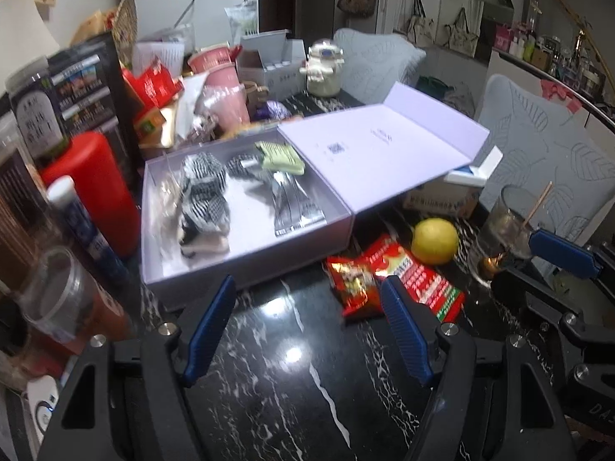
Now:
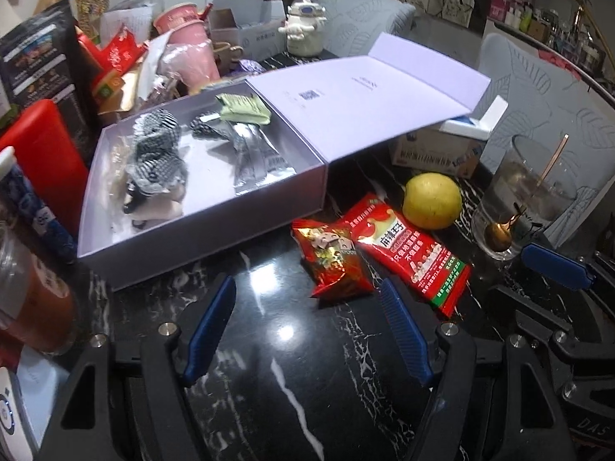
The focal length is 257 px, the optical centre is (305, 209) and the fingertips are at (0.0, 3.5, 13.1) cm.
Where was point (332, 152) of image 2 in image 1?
[357, 203]
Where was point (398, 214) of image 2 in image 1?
[407, 251]
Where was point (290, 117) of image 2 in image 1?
[321, 169]
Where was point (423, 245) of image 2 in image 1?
[427, 277]
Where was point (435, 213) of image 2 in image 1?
[436, 252]
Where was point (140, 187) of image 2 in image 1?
[197, 225]
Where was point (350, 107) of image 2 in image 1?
[370, 162]
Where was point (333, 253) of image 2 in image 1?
[358, 284]
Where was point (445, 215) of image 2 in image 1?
[445, 253]
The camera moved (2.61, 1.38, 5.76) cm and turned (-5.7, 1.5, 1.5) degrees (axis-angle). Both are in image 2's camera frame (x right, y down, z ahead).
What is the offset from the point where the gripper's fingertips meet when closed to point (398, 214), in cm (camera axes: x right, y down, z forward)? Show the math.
Same point in image 1: (407, 251)
Lens distortion: small
Without the rotation = (407, 251) rotated by (5.7, -1.5, -1.5) degrees = (399, 222)
Shift in y = 222 - 214 = 8 px, too small to triangulate
Estimated depth ~ 23.9 cm
Right of the camera ~ 9.1 cm
Down from the camera ~ 0.4 cm
From the fingertips = (right, down, depth) - fingertips = (9.1, 0.4, 23.9) - (0.0, 3.5, 13.1) = (9.1, -3.1, 10.8) cm
Is that point where the fingertips would close? no
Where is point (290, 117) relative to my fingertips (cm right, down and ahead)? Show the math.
Same point in image 1: (321, 169)
Lens distortion: too large to triangulate
Estimated depth ~ 25.2 cm
Right of the camera ~ -1.6 cm
Down from the camera ~ -9.5 cm
From the fingertips = (right, down, depth) - fingertips = (-1.6, -9.5, 25.2) - (0.0, 3.5, 13.1) = (-1.6, -13.0, 12.1) cm
Is that point where the fingertips would close? no
